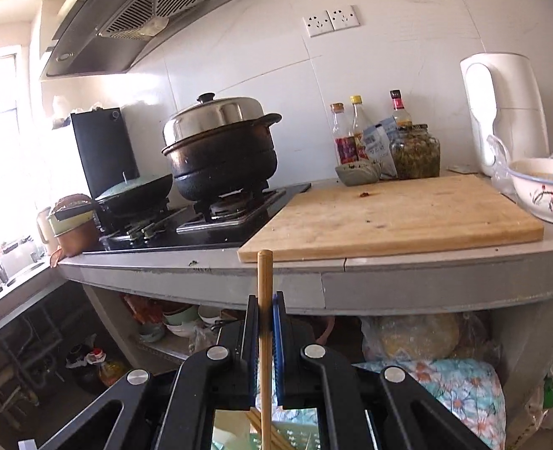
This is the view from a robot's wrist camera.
Input: how far is the surface at (107, 183) from the grey counter at (392, 285) in real life
Options: 330.0 cm | 120.8 cm | 199.7 cm
Output: 120.8 cm
Input: Estimate the camera's range to the wooden cutting board at (392, 214).
Options: 211.1 cm | 66.1 cm | 118.1 cm | 37.0 cm
Output: 37.0 cm
Input: Work out how far the grey counter at (392, 285) is from the camera's viewpoint.
Options: 104.7 cm | 200.4 cm | 54.7 cm | 28.6 cm
Output: 28.6 cm
Input: the surface at (464, 376) vs the lidded black pot at (224, 154), which is further away
Options: the surface at (464, 376) | the lidded black pot at (224, 154)
Output: the lidded black pot at (224, 154)
Input: What's the 3D distance the wooden cutting board at (392, 214) to the surface at (293, 304)?
Options: 43.2 cm | 20.3 cm
Output: 20.3 cm
Input: ok so the surface at (107, 183) and the surface at (212, 376), which one is further away from the camera in this shot
Options: the surface at (107, 183) | the surface at (212, 376)
Output: the surface at (107, 183)
